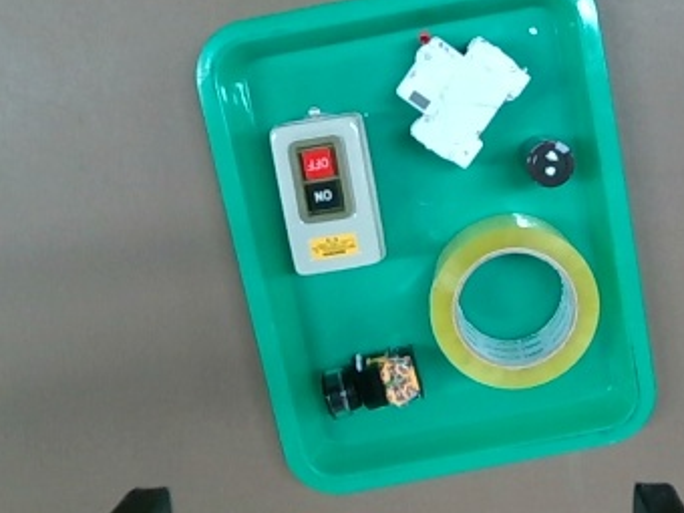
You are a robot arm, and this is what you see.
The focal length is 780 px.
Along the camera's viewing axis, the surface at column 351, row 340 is 0.570 m out.
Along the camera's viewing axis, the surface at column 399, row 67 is 0.522 m out.
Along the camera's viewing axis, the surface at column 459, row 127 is 0.495 m out.
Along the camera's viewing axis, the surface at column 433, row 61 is 0.487 m out.
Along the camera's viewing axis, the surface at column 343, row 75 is 0.528 m out.
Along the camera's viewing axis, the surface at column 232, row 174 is 0.523 m out.
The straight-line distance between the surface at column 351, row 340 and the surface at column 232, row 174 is 0.147 m.
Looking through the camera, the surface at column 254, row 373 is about 0.586 m away.
